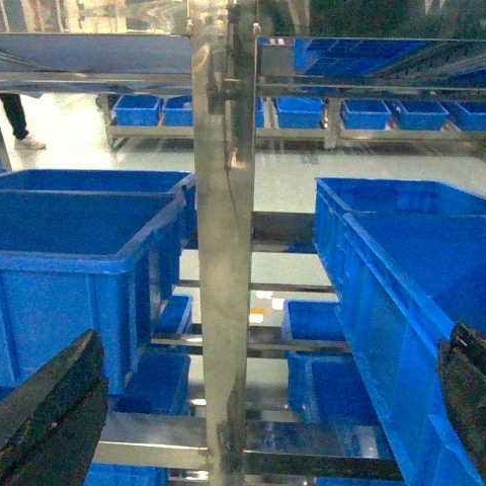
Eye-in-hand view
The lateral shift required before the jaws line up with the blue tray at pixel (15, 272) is 0.24 m left.
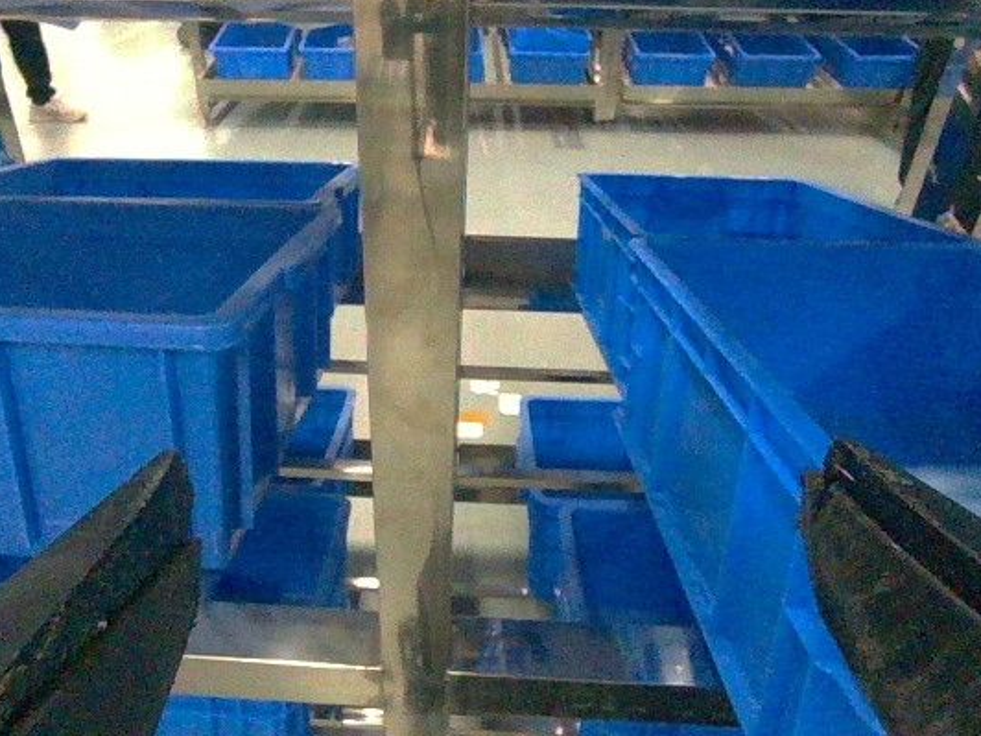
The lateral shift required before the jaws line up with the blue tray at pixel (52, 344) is 0.23 m left.
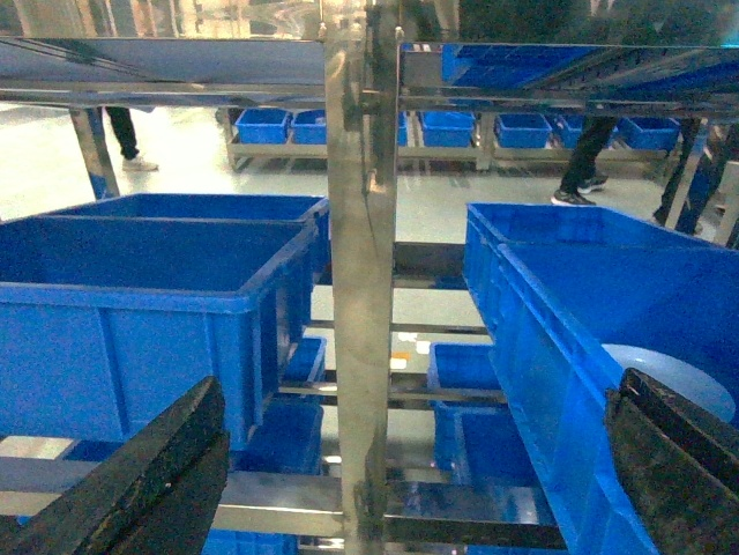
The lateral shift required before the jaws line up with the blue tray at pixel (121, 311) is 0.24 m left.
